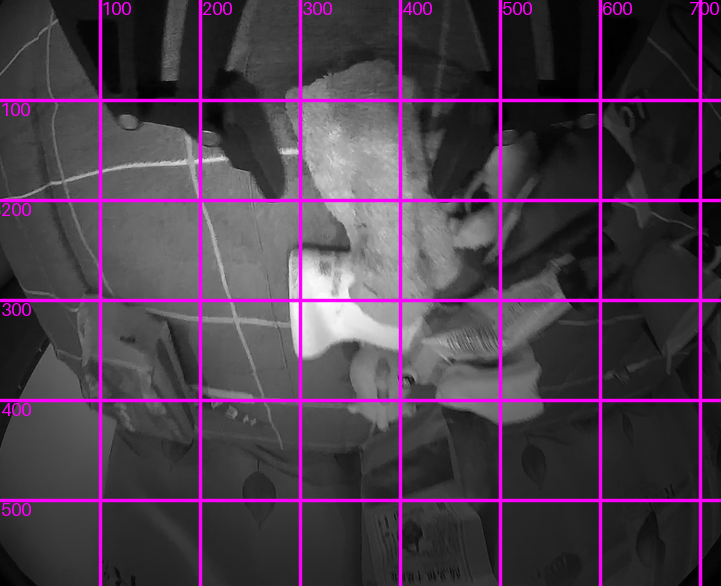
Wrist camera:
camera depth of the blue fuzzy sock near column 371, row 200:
0.10 meters
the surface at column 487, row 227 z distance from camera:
0.12 meters
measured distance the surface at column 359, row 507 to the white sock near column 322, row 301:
0.35 meters
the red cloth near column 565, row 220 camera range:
0.09 meters
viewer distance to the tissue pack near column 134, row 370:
0.18 meters
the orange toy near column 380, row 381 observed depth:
0.19 meters
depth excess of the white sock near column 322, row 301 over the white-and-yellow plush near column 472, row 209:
0.04 meters
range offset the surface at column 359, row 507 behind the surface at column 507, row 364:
0.15 meters
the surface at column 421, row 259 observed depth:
0.12 meters
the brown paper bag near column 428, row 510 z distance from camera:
0.24 meters
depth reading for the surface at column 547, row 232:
0.10 meters
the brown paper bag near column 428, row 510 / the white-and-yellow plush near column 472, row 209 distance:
0.29 meters
